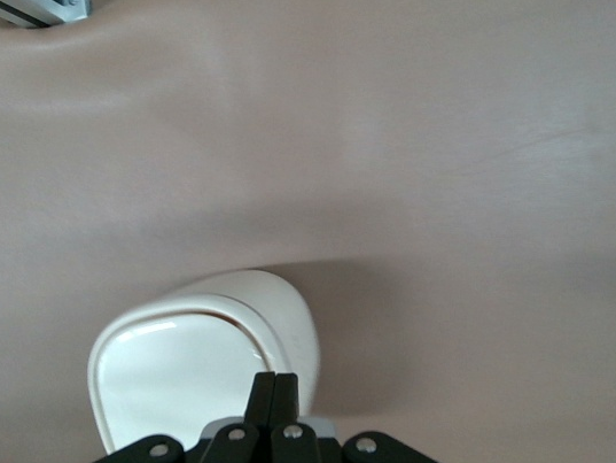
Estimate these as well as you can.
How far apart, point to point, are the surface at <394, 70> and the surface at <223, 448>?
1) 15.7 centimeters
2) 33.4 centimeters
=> 2
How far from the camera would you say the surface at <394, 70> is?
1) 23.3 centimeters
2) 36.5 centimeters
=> 2
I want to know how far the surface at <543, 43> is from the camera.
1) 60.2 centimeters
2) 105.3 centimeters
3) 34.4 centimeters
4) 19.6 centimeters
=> 3
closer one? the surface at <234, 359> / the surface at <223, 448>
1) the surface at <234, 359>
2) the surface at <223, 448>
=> 2
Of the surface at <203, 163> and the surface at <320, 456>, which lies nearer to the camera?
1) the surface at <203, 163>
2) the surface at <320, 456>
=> 2
